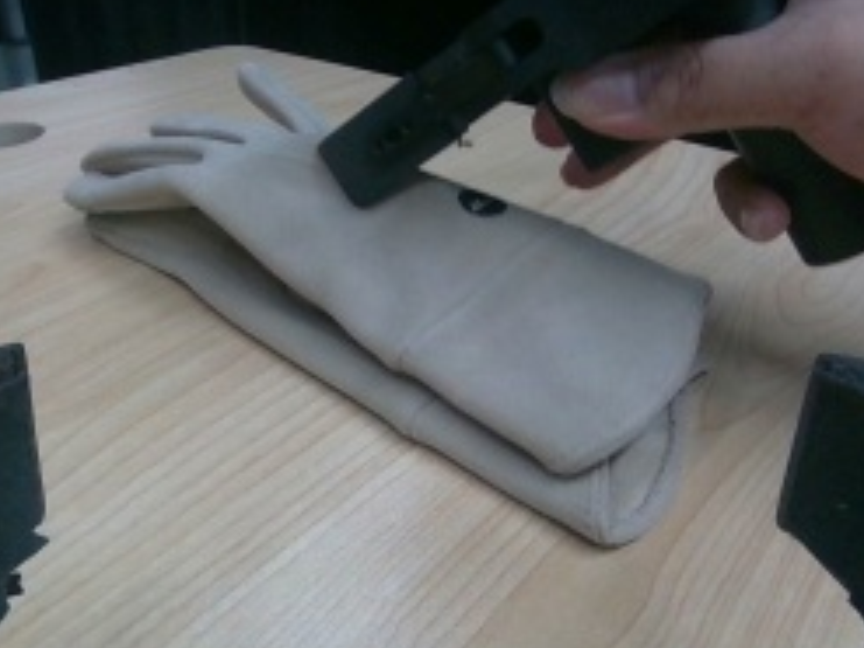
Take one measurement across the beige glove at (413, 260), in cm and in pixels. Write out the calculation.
True size ≈ 6.9 cm
Edges: (343, 390), (454, 187)
Size in pixels = √((454 - 343)² + (390 - 187)²) = 231 px
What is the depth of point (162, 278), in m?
0.282
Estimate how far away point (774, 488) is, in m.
0.189
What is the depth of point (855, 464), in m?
0.080
